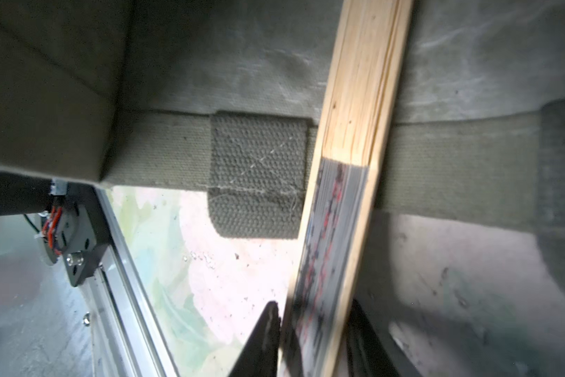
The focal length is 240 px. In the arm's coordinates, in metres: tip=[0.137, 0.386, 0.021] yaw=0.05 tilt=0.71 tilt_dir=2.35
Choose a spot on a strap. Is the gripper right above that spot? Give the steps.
Strap: at (259, 176)
Going straight down, the gripper lands at: (307, 308)
Error right in the image ≈ -0.011 m
Error up in the image ≈ 0.050 m
Image right, in the arm's axes = (cos(yaw), sin(yaw)) = (cos(0.05), sin(0.05)) = (0.999, 0.050)
Image up, in the arm's axes = (-sin(yaw), cos(yaw)) = (-0.050, 0.999)
Move = error right · image right + error up · image up = -0.011 · (0.999, 0.050) + 0.050 · (-0.050, 0.999) = (-0.013, 0.049) m
Goal = tip + move = (0.137, 0.386) + (-0.013, 0.049) = (0.124, 0.435) m
Distance to move = √((-0.013)² + 0.049²) = 0.051 m
Lined up (within 0.02 m)? 0.051 ≥ 0.02, so no
